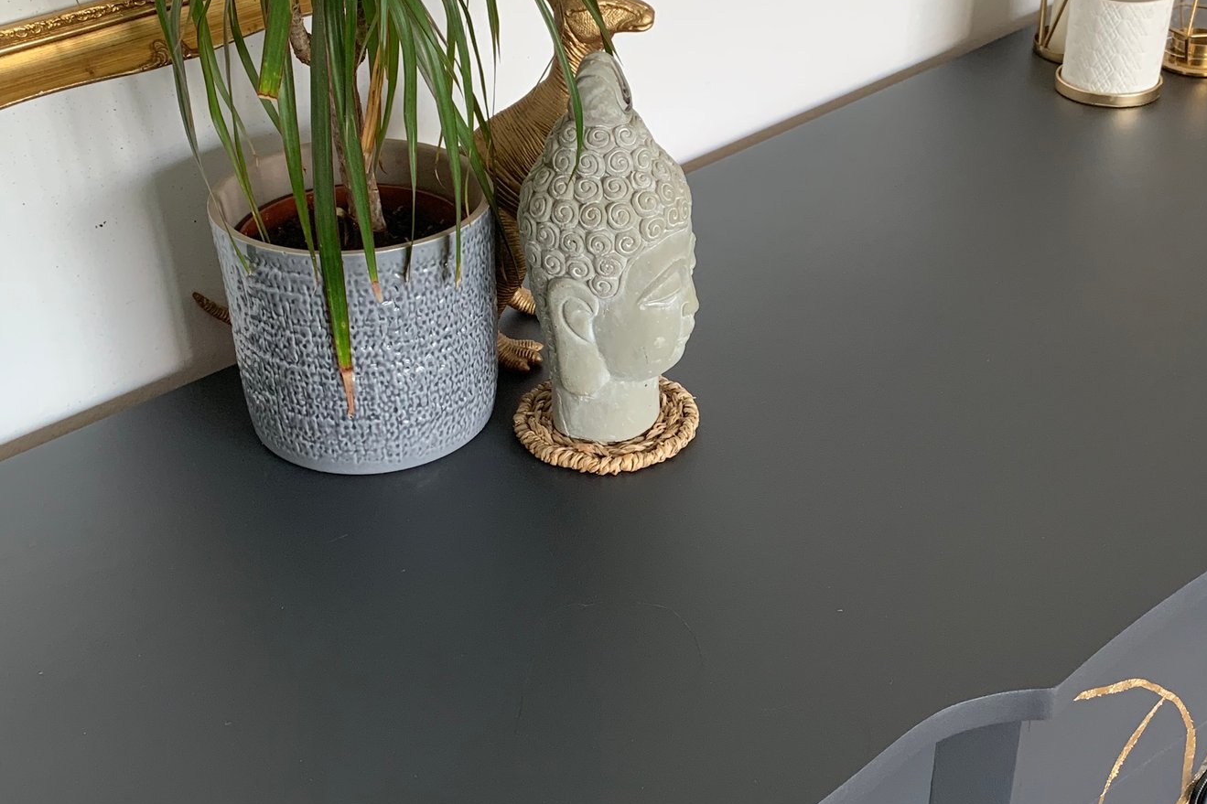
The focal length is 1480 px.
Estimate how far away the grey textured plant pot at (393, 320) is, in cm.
85.5
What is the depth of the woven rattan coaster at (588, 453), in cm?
92.2
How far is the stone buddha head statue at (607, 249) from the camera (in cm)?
83.5
